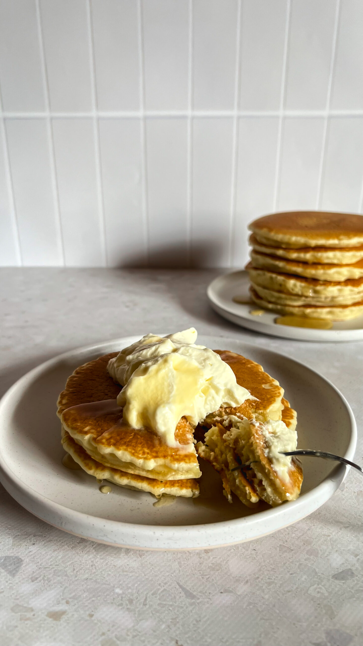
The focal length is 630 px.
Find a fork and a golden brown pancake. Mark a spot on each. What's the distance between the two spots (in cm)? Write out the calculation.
Fork: pixel (322, 455), depth ≈ 36.5 cm
Golden brown pancake: pixel (143, 445), depth ≈ 36.4 cm
Difference across the image ≈ 10.4 cm
Depth difference = 36.5 - 36.4 = 0.1 cm
Total distance = √(difference across the image² + depth difference²) = √(10.4² + 0.1²) = 10.4 cm
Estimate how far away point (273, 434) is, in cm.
37.6
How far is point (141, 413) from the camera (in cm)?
37.6
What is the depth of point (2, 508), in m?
0.38
